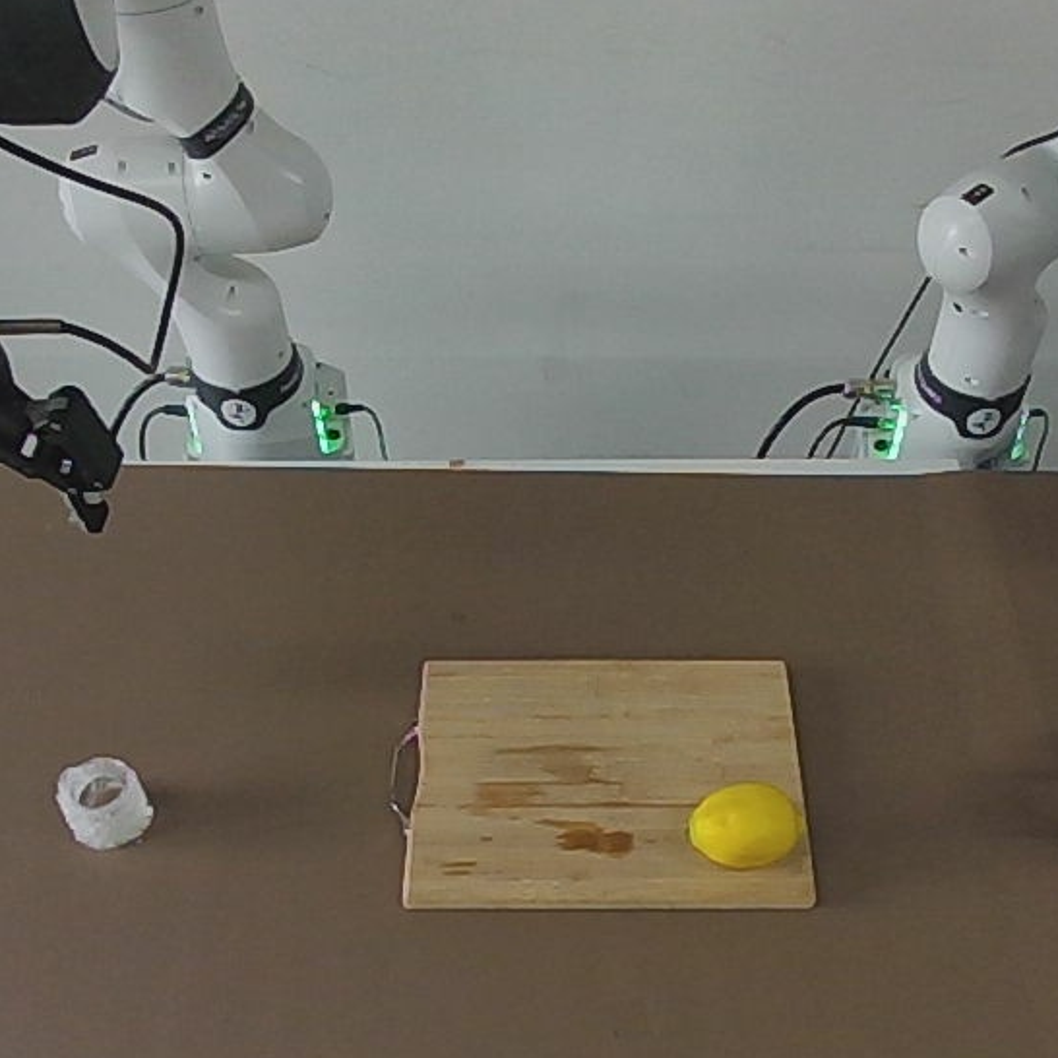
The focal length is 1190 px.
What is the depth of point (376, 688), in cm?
108.2
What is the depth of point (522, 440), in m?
2.046
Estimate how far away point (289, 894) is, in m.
0.960
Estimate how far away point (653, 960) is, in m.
0.930
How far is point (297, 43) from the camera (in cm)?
150.0
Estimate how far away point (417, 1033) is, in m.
0.895
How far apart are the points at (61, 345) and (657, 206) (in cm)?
125.5
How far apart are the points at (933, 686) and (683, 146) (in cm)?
92.6
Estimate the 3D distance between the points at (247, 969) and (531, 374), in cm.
126.5
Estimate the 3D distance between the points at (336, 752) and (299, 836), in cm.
8.5
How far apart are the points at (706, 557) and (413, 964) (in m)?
0.499
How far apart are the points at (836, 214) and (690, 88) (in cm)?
28.4
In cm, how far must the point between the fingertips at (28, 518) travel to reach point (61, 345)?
17.8
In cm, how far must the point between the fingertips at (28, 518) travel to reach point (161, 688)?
35.0
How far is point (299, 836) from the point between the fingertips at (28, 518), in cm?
35.4
